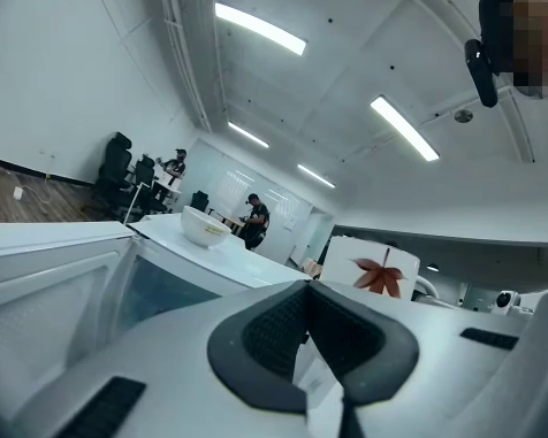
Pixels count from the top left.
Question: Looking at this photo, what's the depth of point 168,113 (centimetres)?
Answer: Depth: 350.0 cm.

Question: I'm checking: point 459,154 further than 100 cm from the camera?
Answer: yes

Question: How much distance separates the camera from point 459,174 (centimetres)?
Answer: It's roughly 190.1 cm from the lens.

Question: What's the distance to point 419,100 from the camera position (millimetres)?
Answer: I'd estimate 1639 mm.

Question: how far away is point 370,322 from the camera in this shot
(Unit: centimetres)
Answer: Maybe 6.1 cm.

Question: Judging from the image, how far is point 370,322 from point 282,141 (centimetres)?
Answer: My estimate is 581.0 cm.

